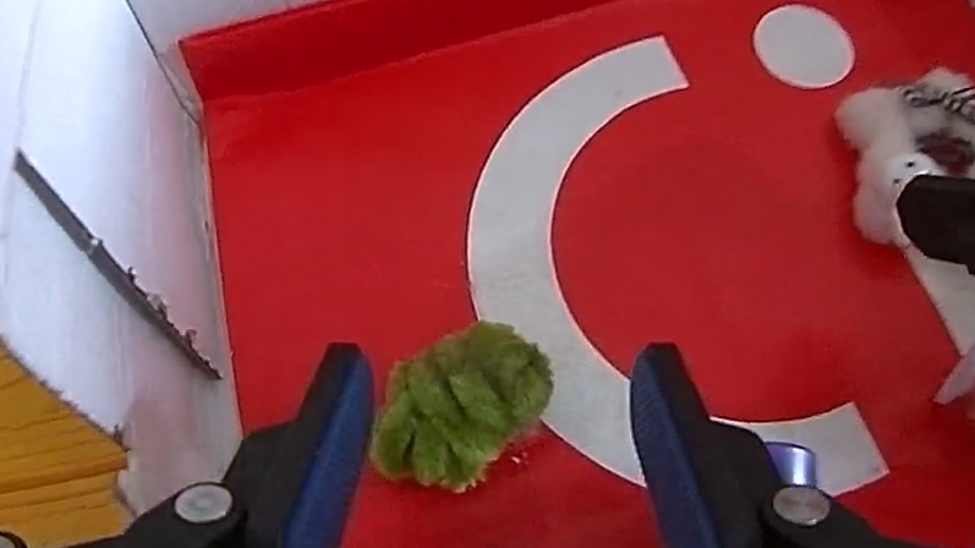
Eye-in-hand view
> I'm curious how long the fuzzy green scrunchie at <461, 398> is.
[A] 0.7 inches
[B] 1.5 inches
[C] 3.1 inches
[B]
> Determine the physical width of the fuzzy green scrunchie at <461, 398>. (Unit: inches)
1.0 inches
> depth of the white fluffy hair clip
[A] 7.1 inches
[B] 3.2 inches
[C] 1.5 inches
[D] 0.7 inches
[A]
